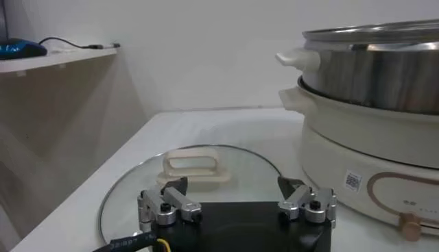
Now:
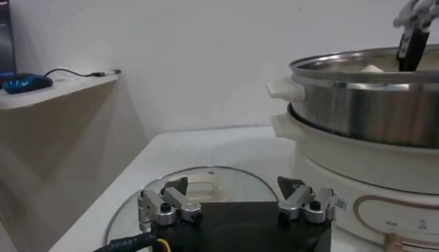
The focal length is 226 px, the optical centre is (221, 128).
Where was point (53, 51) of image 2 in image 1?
[49, 21]
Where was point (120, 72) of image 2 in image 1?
[119, 46]
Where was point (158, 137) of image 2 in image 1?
[157, 116]
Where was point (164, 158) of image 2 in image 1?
[163, 136]
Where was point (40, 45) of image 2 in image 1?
[34, 13]
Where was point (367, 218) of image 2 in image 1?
[380, 196]
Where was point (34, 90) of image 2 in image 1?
[27, 57]
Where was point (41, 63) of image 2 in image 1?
[35, 32]
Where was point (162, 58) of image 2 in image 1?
[164, 32]
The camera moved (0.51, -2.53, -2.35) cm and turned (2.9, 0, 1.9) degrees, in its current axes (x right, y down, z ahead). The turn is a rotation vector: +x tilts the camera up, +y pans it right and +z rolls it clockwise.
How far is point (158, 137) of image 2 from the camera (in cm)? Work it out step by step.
Same point in image 1: (157, 116)
Lens distortion: small
Corrected for the turn = (157, 116) rotated by (-2.9, 0, -1.9) degrees = (157, 130)
Shift in y = 130 - 137 = -7 px, too small to triangulate
Depth by eye: about 71.8 cm
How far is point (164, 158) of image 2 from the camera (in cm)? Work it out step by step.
Same point in image 1: (163, 136)
Lens distortion: small
Corrected for the turn = (163, 136) rotated by (-2.9, 0, -1.9) degrees = (163, 149)
Shift in y = 149 - 158 = -9 px, too small to triangulate
Depth by eye: about 58.2 cm
